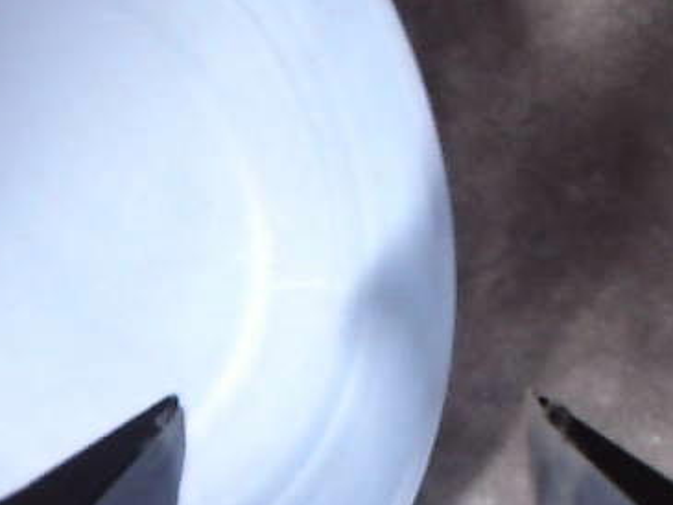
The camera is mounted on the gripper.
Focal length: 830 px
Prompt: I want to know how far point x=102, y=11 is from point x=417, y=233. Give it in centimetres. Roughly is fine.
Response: Around 8 centimetres, point to point.

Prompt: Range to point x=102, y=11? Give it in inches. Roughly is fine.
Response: Around 7 inches.

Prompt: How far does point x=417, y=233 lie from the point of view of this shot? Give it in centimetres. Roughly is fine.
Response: Approximately 13 centimetres.

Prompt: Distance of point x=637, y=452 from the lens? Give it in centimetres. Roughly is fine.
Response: 15 centimetres or so.

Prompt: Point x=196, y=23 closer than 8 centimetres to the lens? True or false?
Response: False.

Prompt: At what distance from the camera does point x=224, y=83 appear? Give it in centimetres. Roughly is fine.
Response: Depth: 16 centimetres.

